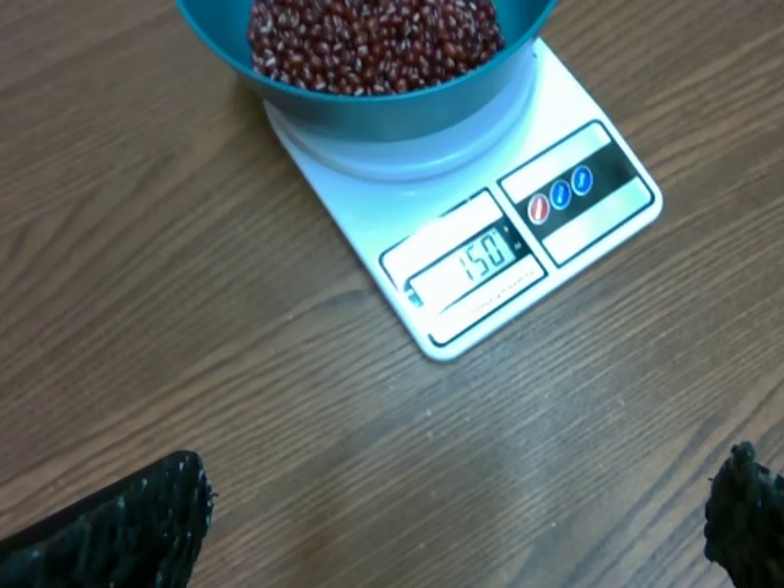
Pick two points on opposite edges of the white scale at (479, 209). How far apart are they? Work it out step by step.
True size ~ 15.1 cm
Edges: (349, 239), (579, 85)
Size in the image = sqrt((579 - 349)**2 + (239 - 85)**2) = 277 px
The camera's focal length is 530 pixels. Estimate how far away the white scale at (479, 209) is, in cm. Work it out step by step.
Depth = focal length * true size / size in the image = 530 * 15.1 / 277 = 28.9 cm
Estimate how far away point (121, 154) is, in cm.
29.8
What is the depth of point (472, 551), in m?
0.250
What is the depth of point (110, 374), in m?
0.267
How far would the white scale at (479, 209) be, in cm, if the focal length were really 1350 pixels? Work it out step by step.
Depth = focal length * true size / size in the image = 1350 * 15.1 / 277 = 73.6 cm
